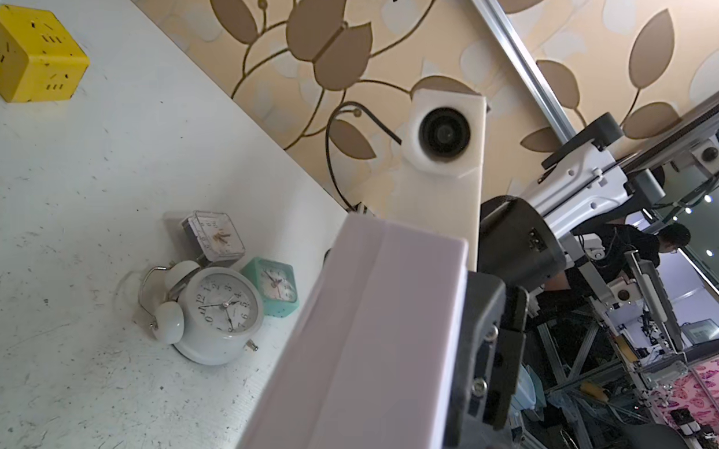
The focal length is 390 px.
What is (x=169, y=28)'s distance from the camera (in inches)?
28.40

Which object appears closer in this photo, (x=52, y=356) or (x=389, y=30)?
(x=52, y=356)

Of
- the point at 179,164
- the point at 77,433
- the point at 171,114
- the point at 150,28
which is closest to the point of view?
the point at 77,433

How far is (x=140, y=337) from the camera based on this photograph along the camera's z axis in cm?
35.5

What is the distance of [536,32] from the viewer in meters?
0.66

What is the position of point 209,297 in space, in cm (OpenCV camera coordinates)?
(-14.6, 6.9, 38.5)

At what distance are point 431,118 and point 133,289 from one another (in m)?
0.34

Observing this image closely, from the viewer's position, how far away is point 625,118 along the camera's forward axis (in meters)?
0.71

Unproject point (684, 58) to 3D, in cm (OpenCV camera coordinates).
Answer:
(55.7, -26.4, 64.7)

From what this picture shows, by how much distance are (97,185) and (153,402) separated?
214 mm

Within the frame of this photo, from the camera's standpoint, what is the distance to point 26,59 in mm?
368

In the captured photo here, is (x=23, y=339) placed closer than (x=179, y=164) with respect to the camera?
Yes

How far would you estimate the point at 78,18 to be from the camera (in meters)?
0.52

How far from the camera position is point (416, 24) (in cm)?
67.8

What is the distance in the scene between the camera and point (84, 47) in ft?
1.64

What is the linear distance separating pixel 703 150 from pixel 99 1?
101.5cm

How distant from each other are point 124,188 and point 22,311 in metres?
0.16

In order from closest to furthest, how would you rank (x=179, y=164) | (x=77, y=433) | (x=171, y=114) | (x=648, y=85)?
(x=77, y=433) < (x=179, y=164) < (x=171, y=114) < (x=648, y=85)

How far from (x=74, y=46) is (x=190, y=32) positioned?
1.143 ft

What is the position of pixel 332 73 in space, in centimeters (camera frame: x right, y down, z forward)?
(-4.6, -25.9, 73.4)

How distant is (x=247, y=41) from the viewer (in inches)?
28.38

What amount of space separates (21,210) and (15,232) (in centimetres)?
2.2
